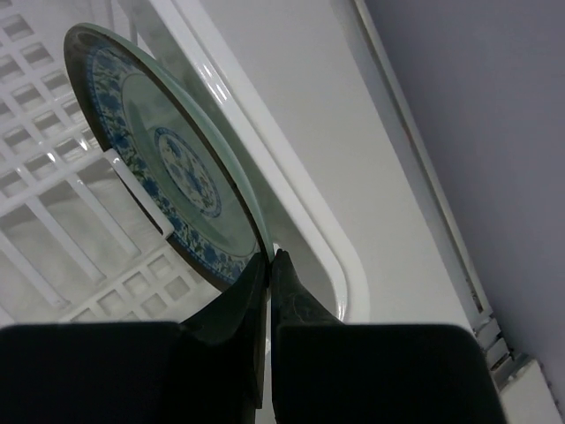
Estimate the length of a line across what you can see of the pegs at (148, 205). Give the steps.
Real span ≈ 6.5 cm
Edges: (109, 150), (170, 235)
Span in the image = √((170 - 109)² + (235 - 150)²) = 105 px
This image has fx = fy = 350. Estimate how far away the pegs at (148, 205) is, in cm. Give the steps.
Distance = focal length · real span / span in the image = 350 · 6.5 / 105 = 21.7 cm
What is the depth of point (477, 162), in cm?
34.3
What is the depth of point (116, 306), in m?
0.250
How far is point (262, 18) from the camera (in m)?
0.296
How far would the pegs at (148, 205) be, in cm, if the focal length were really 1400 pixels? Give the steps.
Distance = focal length · real span / span in the image = 1400 · 6.5 / 105 = 86.7 cm
